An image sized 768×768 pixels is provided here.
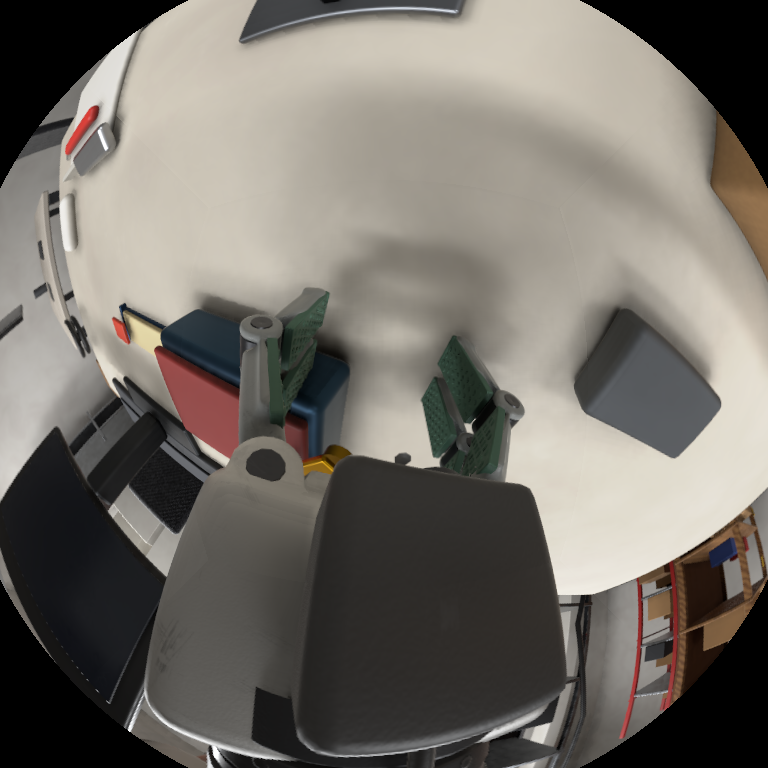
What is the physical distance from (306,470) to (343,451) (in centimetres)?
2.6

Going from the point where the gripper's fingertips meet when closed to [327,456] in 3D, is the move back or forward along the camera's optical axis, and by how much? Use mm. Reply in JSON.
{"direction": "back", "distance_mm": 25}

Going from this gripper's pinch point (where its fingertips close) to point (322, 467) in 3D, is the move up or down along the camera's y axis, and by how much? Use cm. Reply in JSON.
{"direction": "down", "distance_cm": 4.9}

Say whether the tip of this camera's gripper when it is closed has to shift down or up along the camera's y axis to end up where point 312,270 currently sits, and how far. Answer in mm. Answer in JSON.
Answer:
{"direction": "up", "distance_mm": 56}

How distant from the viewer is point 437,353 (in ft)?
0.48

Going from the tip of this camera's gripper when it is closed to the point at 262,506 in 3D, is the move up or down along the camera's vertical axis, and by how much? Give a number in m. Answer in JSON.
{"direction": "down", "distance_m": 0.032}

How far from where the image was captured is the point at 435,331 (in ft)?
0.46

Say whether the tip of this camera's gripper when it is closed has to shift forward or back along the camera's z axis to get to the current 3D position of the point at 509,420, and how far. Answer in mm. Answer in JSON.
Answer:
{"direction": "back", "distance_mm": 39}

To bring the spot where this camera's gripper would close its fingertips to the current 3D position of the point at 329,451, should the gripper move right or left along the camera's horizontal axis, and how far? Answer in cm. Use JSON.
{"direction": "left", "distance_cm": 2.2}

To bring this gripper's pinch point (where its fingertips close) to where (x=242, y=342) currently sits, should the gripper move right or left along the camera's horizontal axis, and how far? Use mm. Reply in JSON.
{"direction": "left", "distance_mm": 47}

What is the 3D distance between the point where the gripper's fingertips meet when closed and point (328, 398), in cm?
3.5

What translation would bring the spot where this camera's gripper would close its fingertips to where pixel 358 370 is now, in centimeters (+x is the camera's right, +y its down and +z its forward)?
(-1.5, 0.2, 3.8)

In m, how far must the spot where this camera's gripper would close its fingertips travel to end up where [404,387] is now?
0.04

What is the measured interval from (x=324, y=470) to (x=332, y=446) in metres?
0.01

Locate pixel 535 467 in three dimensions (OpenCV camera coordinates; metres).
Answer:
(0.122, 0.067, 0.177)

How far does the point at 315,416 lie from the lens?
0.14 meters

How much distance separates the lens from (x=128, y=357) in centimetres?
33.0

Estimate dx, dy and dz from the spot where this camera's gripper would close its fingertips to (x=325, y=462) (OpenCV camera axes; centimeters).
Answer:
(-2.4, 4.6, -2.6)

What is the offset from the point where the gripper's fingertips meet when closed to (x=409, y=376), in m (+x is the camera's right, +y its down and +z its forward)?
(0.018, 0.006, 0.028)
